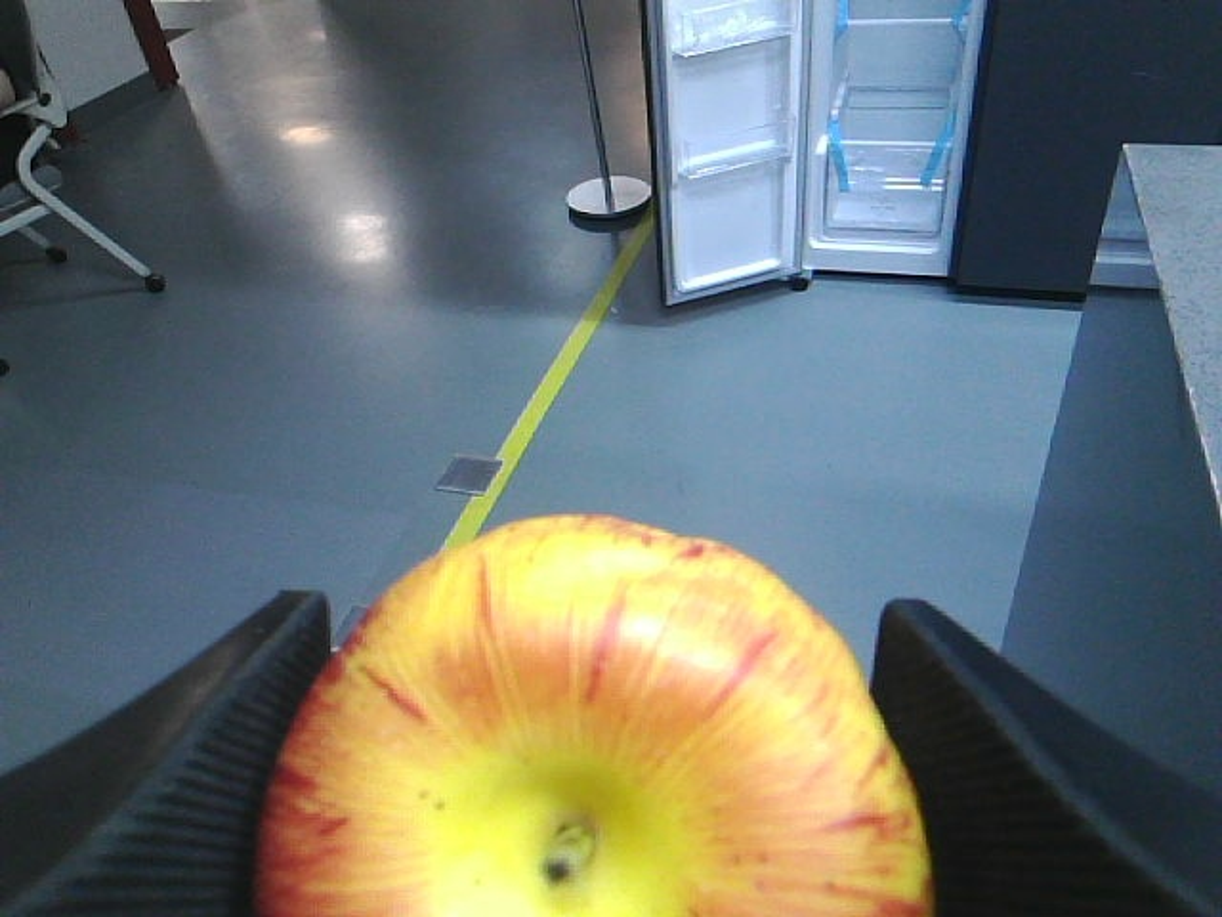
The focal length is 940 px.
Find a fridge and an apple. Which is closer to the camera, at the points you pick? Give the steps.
Fridge: pixel (808, 119), depth ≈ 221.1 cm
Apple: pixel (587, 717), depth ≈ 9.2 cm
Compare the depths: 9.2 < 221.1
Answer: apple
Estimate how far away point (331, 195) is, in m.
3.307
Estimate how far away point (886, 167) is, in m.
2.328
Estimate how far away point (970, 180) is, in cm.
217.9
